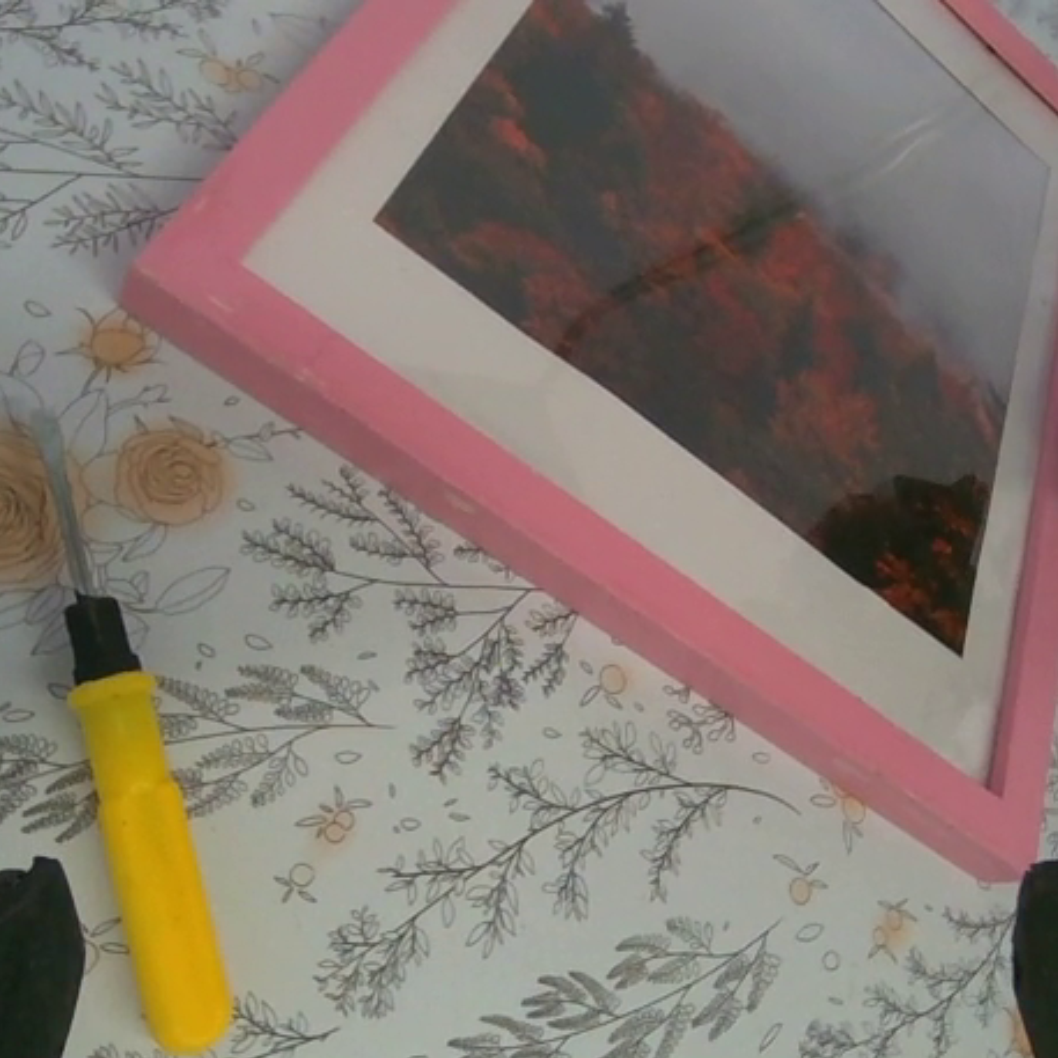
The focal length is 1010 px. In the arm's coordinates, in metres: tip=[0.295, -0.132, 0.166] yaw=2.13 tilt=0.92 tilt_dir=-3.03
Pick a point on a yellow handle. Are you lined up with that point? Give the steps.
Yellow handle: pixel (144, 816)
Where the gripper would land if it went straight down: (211, 930)
Gap right in the picture ≈ -0.016 m
Gap up in the picture ≈ 0.023 m
Picture right, in the arm's axes = (cos(yaw), sin(yaw)) = (cos(2.13), sin(2.13)) = (-0.531, 0.848)
Picture up, in the arm's axes = (-sin(yaw), cos(yaw)) = (-0.848, -0.531)
Move = gap right · picture right + gap up · picture up = -0.016 · (-0.531, 0.848) + 0.023 · (-0.848, -0.531) = (-0.011, -0.026) m
New position = tip + move = (0.295, -0.132) + (-0.011, -0.026) = (0.284, -0.158) m
Distance to move = √((-0.011)² + (-0.026)²) = 0.028 m
Lined up (within 0.02 m)? 0.028 ≥ 0.02, so no
